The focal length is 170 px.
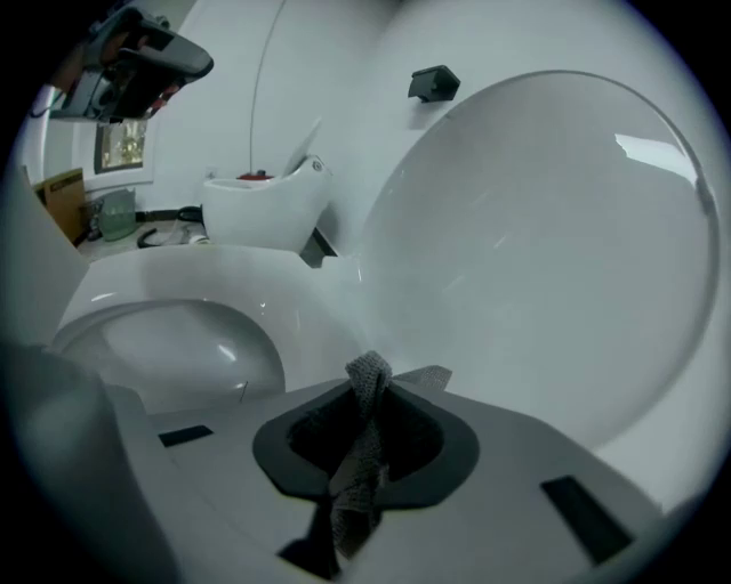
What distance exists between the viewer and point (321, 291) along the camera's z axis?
0.751ft

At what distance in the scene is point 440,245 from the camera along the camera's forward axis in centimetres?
19.1

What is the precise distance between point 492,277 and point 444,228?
3.16 inches

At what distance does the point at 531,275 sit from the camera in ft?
0.39

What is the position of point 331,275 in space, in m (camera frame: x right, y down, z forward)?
(-0.058, -0.028, 0.250)

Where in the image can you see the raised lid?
(549, 217)

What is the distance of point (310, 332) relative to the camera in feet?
0.64

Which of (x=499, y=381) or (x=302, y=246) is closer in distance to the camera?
(x=499, y=381)

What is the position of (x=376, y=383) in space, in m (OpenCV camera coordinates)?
(0.003, 0.052, 0.095)

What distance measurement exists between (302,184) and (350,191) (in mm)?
419

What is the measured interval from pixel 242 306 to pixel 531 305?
303mm

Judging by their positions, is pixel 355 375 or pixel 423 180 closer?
pixel 355 375

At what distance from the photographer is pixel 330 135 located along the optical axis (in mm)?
1240

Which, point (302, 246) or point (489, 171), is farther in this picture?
point (302, 246)

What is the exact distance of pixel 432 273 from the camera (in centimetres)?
19.6

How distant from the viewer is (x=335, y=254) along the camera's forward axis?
1208 mm

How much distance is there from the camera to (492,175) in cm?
14.5

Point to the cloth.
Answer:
(363, 446)

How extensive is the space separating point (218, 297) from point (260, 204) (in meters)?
0.75
